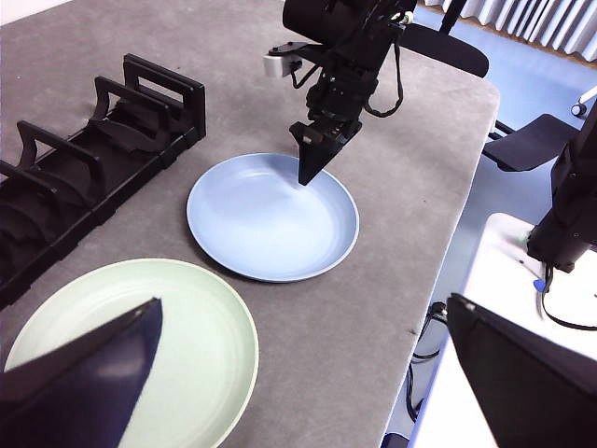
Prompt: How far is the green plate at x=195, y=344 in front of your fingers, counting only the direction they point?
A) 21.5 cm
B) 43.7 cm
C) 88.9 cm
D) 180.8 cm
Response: A) 21.5 cm

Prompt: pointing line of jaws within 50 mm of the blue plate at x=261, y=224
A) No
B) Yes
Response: A) No

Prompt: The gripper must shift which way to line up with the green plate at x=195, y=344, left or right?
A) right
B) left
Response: B) left

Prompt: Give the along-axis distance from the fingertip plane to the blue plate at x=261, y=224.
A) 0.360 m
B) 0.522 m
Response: A) 0.360 m

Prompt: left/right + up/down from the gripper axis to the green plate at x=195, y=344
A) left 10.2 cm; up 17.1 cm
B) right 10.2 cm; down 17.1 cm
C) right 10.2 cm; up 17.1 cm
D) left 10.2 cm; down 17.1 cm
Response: D) left 10.2 cm; down 17.1 cm

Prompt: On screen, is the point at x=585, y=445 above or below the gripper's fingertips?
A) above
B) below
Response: B) below

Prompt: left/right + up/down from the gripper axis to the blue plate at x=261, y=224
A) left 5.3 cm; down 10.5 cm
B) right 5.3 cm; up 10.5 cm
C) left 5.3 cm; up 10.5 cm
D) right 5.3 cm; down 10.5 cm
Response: A) left 5.3 cm; down 10.5 cm

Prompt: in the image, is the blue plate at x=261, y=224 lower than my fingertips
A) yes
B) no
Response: B) no

